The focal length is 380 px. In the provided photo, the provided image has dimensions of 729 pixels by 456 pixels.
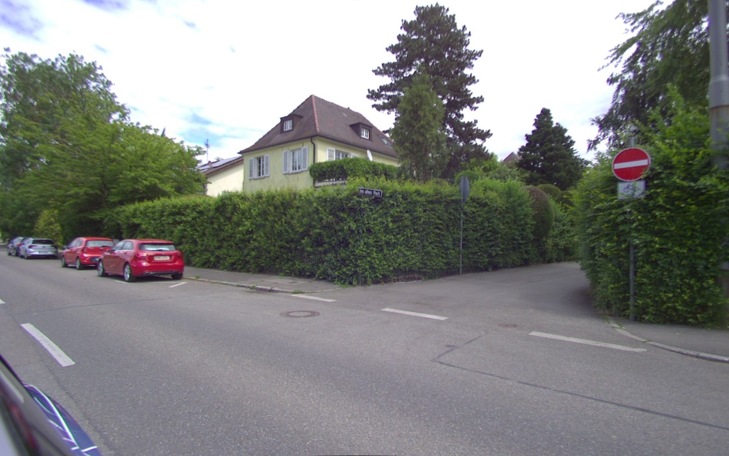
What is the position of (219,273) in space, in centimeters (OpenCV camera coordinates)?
(-567, 186, 1541)

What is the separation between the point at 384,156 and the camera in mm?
28277

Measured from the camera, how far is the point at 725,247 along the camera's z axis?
6.06 m

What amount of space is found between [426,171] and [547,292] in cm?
793

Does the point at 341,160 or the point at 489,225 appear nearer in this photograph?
the point at 489,225

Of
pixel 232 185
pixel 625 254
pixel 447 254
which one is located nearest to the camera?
pixel 447 254

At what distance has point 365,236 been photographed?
1123 cm

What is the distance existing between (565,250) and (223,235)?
16483 mm

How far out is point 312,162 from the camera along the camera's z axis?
23559mm

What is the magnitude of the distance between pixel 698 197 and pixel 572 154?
36.2 meters

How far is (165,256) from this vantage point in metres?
12.9

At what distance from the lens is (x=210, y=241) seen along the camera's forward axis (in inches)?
663

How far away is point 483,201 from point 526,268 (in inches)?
147

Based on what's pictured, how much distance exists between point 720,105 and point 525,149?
37.0 metres

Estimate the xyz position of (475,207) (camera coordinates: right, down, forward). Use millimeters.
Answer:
(4434, -708, 14438)

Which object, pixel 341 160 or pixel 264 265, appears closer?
pixel 264 265

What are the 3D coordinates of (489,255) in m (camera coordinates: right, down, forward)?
(5.05, 1.06, 14.59)

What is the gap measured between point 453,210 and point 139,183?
2206 centimetres

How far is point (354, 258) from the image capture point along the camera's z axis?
36.8 ft

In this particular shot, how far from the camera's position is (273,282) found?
11.9 m

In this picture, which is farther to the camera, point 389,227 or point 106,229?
point 106,229

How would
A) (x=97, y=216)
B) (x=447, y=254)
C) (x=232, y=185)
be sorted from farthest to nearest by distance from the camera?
(x=232, y=185), (x=97, y=216), (x=447, y=254)

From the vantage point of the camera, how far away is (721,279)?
19.4 feet
